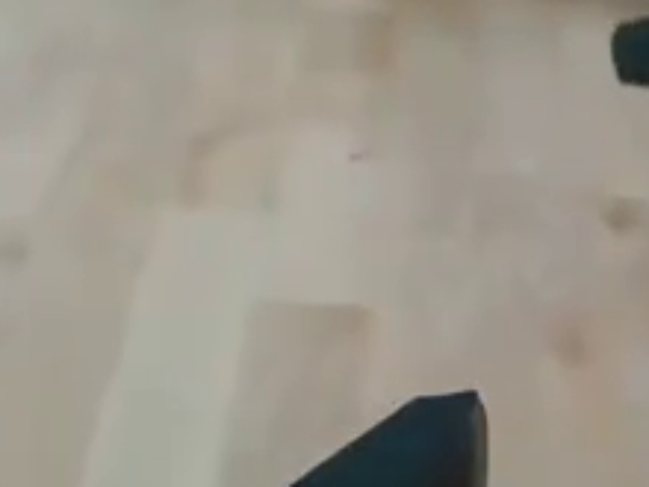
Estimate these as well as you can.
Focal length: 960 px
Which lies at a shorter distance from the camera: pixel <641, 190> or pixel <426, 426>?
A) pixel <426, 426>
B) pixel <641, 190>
A

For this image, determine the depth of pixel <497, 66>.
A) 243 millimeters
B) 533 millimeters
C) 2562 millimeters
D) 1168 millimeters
B

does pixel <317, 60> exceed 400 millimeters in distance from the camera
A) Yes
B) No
A

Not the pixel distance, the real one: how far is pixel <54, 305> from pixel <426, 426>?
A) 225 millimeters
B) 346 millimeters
B

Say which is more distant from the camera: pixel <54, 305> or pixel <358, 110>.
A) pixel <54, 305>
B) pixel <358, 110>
B

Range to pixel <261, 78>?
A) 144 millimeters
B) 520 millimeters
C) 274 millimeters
B

